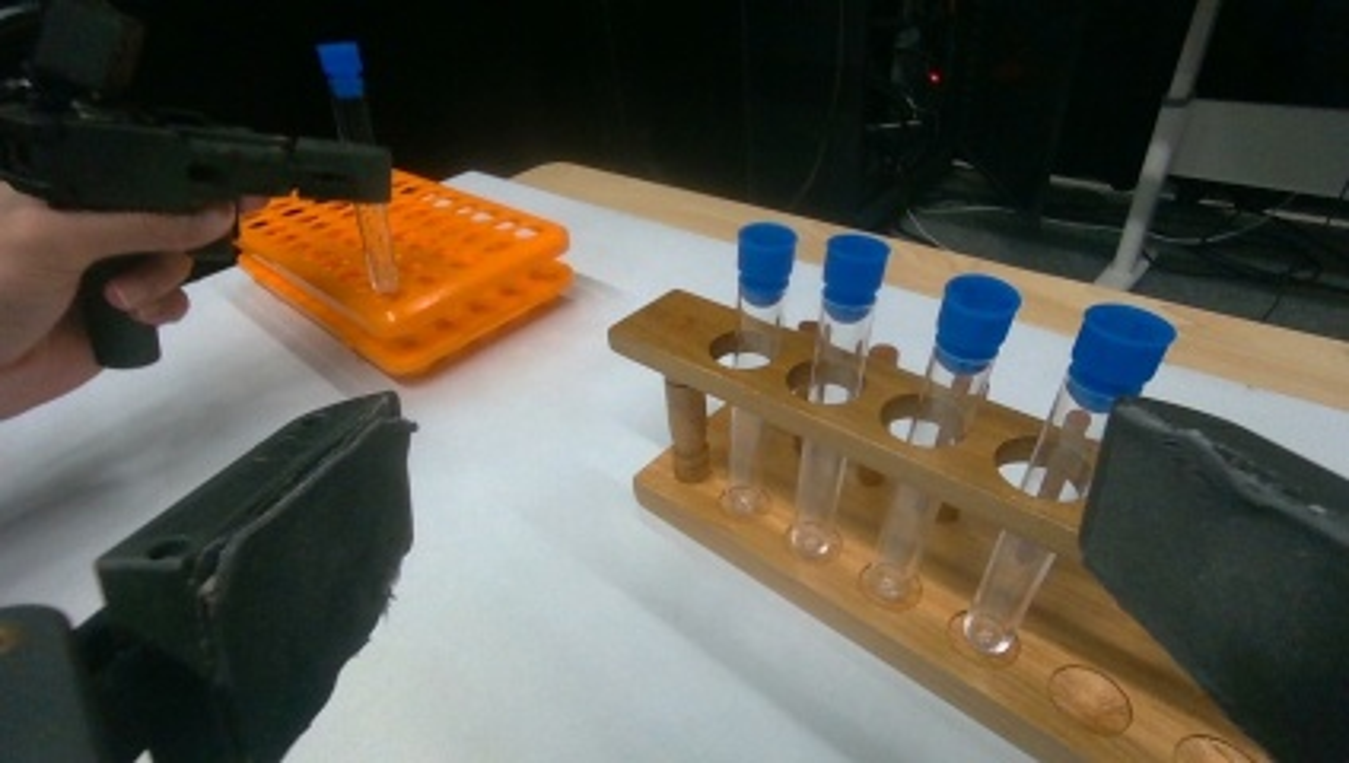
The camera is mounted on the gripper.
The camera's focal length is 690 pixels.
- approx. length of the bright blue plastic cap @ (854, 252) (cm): 2.3
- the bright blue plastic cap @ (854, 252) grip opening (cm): 1.4
